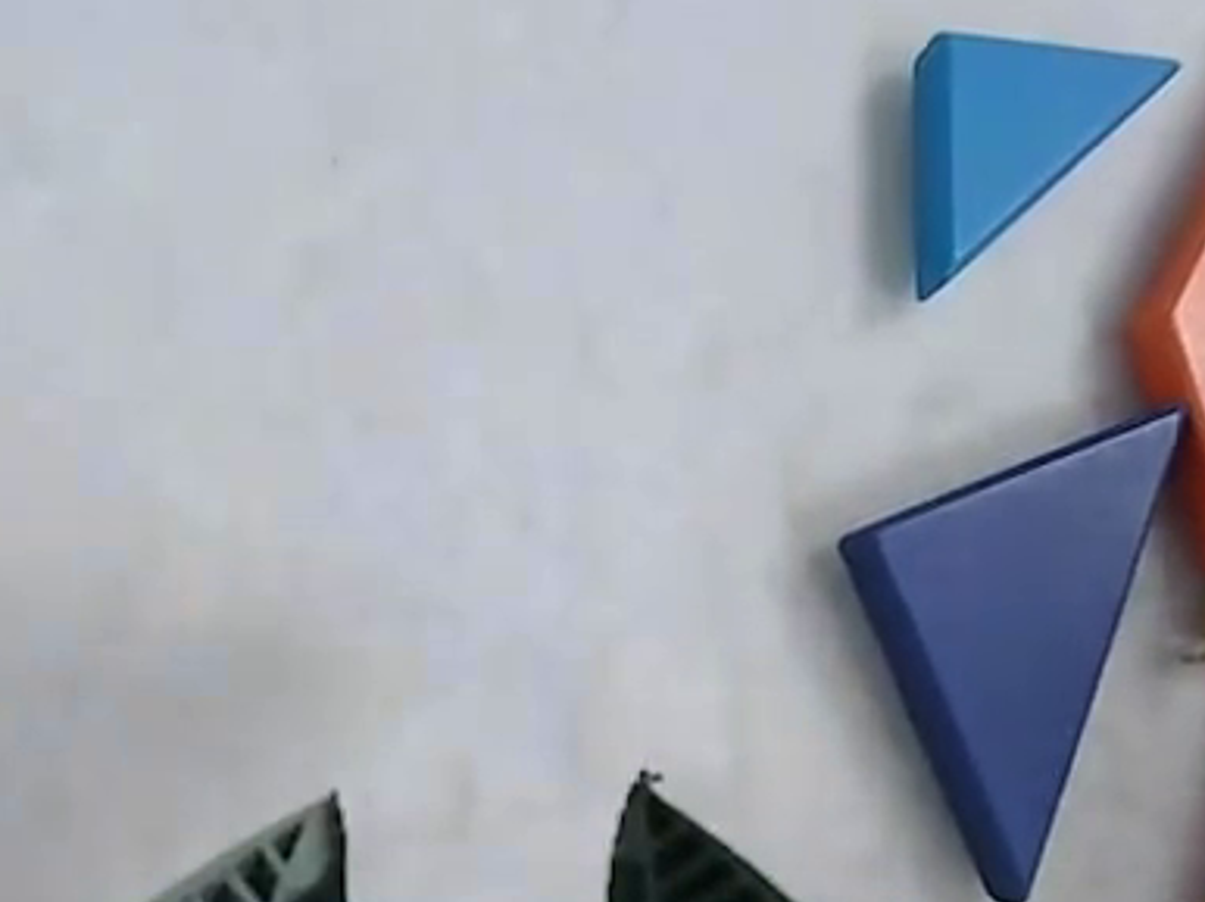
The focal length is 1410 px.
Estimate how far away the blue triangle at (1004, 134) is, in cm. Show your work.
Actual span ≈ 2.3 cm
Endpoints: (925, 47), (1051, 185)
Span in pixels = √((1051 − 925)² + (185 − 47)²) = 187 px
Depth = focal length × actual span / span in pixels = 1410 × 2.3 / 187 = 17.3 cm
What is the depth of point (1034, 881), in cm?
16.3
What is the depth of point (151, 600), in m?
0.163
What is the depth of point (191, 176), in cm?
17.1
